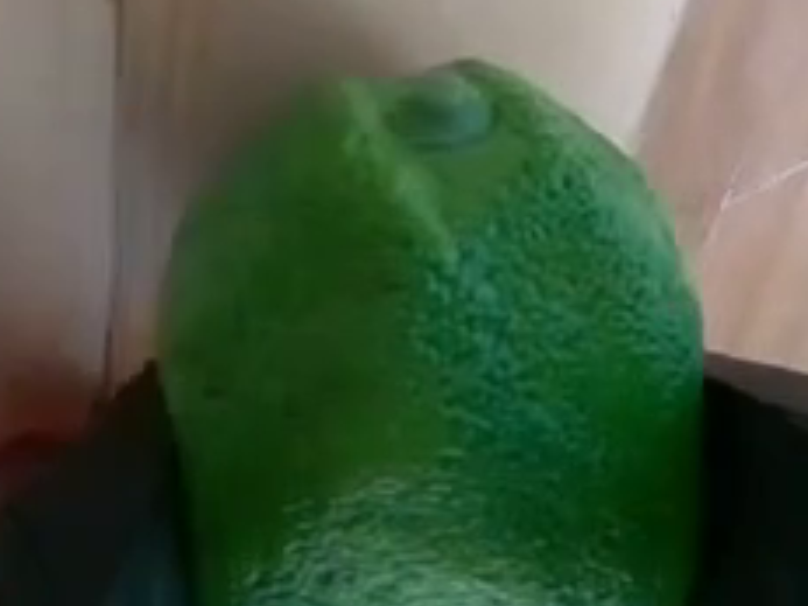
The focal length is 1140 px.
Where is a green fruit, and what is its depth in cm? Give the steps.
Pixel: (435, 320)
Edges: (179, 447), (701, 368)
Span in pixels = √((701 - 179)² + (447 - 368)²) = 528 px
Real span ≈ 4.0 cm
Depth = focal length · real span / span in pixels = 1140 · 4.0 / 528 = 8.6 cm
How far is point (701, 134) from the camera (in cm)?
11.4
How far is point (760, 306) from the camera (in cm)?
13.0
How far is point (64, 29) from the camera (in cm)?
10.1
